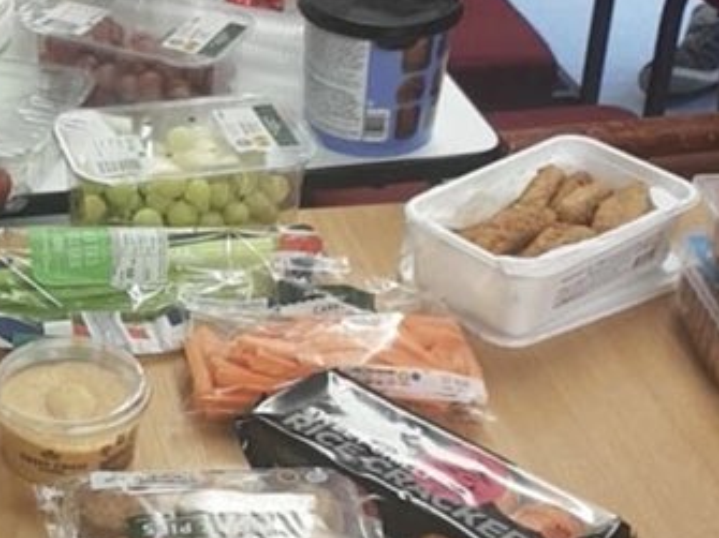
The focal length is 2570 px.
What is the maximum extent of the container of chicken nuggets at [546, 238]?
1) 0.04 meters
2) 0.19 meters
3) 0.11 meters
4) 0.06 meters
2
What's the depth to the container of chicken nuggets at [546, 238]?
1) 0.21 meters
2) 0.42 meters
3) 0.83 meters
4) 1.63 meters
4
